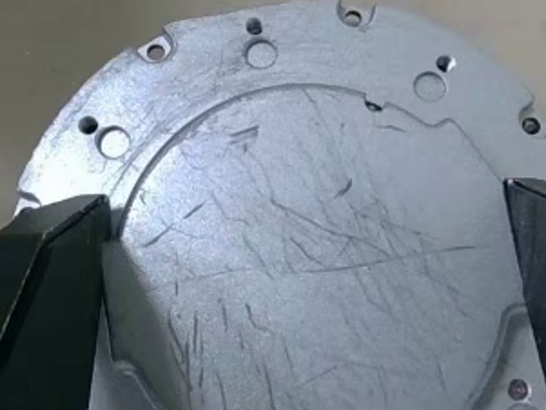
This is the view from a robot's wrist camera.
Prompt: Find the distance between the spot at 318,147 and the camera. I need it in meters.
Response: 0.103 meters or so.

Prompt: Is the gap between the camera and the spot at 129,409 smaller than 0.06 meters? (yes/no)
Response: No.

